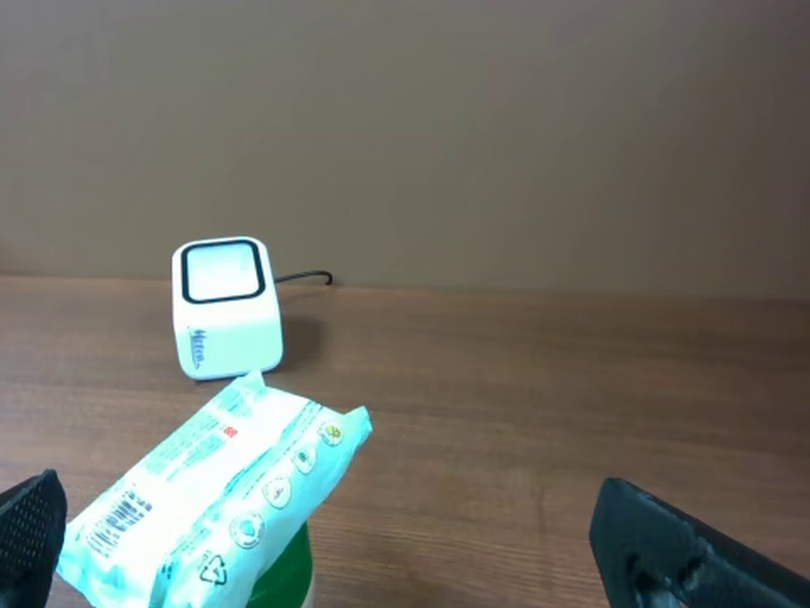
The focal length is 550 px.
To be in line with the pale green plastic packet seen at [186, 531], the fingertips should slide 5 cm to the left.
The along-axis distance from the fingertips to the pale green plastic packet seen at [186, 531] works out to 6 cm.
